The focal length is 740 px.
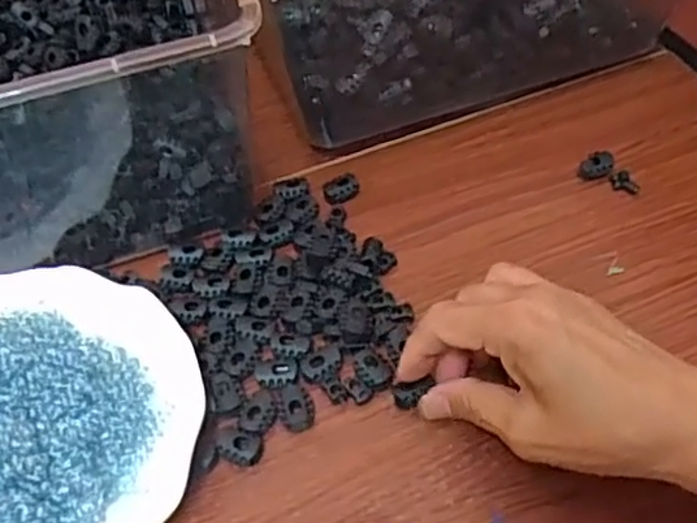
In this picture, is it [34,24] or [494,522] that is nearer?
[494,522]

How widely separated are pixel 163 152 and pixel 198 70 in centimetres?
6.5

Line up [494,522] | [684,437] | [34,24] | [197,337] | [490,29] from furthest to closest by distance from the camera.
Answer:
[34,24], [490,29], [197,337], [494,522], [684,437]

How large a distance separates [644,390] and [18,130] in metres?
0.406

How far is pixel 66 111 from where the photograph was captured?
472 mm

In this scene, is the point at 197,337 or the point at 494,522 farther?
the point at 197,337

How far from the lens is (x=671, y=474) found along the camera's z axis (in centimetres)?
29.3

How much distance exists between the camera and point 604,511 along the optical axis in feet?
1.098

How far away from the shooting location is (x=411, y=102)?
0.470 m

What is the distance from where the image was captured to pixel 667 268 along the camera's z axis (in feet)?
1.355

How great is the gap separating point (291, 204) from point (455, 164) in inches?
4.29

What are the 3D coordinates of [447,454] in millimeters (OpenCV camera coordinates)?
(48, 93, 358)

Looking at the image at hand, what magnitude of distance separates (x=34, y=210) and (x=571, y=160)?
0.336 m

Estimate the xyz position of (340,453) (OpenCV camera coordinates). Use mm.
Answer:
(-4, 94, 364)

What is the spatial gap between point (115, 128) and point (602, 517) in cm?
35.5

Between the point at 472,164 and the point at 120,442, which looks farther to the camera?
the point at 472,164

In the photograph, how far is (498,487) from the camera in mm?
344

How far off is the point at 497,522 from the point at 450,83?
10.29 inches

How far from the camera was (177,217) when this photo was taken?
444 mm

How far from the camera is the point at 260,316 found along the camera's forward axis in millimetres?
404

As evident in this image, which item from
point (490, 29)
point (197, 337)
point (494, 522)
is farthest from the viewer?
point (490, 29)

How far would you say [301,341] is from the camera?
0.393 meters

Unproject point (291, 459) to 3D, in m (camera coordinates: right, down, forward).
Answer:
(-0.028, 0.097, 0.364)
